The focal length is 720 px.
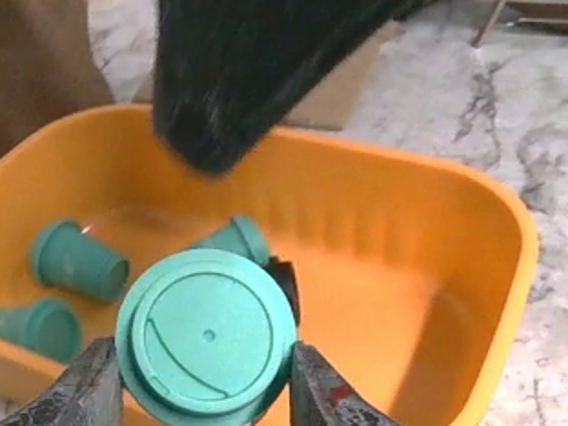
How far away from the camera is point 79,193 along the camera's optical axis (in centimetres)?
38.1

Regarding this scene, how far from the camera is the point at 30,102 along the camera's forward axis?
0.386 m

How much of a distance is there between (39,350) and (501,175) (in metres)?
0.268

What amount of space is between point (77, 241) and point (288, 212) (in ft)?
0.348

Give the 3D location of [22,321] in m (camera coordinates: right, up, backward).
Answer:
(-0.112, -0.046, -0.293)

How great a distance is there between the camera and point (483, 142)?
0.441 meters

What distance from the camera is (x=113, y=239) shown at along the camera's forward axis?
0.383 m

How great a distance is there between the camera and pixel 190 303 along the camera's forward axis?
5.39 inches

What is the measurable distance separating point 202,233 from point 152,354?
252mm

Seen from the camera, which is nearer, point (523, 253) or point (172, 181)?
point (523, 253)

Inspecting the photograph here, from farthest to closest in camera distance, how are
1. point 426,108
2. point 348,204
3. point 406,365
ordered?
point 426,108 > point 348,204 > point 406,365

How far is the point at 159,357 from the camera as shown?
0.133 m

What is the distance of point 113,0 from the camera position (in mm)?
649

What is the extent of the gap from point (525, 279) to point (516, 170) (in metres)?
0.173

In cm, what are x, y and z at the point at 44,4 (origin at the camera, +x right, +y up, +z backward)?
(-13.2, 11.4, -39.0)

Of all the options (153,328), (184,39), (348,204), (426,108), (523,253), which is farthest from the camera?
(426,108)

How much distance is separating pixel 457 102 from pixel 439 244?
0.171 m

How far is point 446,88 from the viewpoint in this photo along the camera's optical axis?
19.37 inches

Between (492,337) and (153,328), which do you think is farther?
(492,337)

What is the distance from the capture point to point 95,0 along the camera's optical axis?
0.653 m

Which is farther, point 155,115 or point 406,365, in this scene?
point 406,365

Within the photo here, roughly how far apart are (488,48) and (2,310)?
1.258 feet

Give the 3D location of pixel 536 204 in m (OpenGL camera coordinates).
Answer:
(0.133, 0.004, -0.394)
